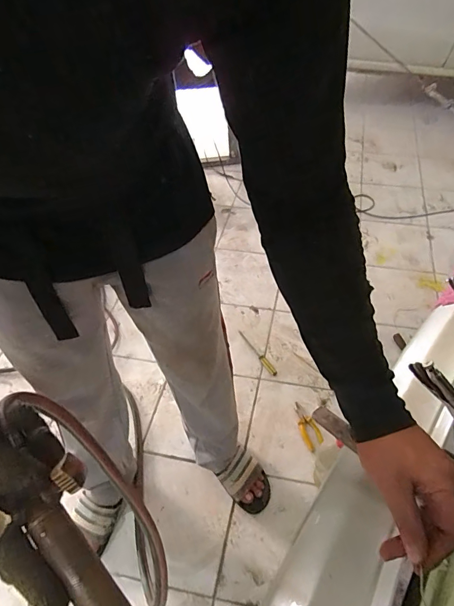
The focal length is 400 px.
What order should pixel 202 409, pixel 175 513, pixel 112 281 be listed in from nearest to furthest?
pixel 112 281 < pixel 202 409 < pixel 175 513

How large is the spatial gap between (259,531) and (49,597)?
898 millimetres

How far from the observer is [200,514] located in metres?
1.078

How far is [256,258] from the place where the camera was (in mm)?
1738

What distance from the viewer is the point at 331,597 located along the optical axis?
1.308 feet

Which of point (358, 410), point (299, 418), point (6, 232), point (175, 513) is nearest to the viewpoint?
point (358, 410)

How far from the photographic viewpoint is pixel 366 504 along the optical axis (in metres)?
0.454

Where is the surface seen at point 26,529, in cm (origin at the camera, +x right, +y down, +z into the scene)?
(-14.1, 16.1, 28.6)

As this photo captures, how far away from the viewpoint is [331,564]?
16.68 inches

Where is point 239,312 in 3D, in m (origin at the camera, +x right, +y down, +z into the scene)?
(0.050, 0.040, 1.515)

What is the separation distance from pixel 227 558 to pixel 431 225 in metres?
1.611

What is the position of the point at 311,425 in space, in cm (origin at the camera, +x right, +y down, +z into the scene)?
(25.8, 37.6, 118.3)

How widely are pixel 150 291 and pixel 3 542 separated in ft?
1.272

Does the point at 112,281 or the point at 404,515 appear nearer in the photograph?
the point at 404,515

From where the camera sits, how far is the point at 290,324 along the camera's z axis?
148.0cm

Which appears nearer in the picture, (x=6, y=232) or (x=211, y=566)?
(x=6, y=232)

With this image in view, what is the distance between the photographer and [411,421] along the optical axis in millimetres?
367

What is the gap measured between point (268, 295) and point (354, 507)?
3.833 feet

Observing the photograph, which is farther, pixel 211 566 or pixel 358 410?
pixel 211 566

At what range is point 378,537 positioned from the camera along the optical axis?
0.419 m

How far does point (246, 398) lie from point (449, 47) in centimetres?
221.1

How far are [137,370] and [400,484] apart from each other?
113.3 centimetres

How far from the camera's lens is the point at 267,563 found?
3.206 ft
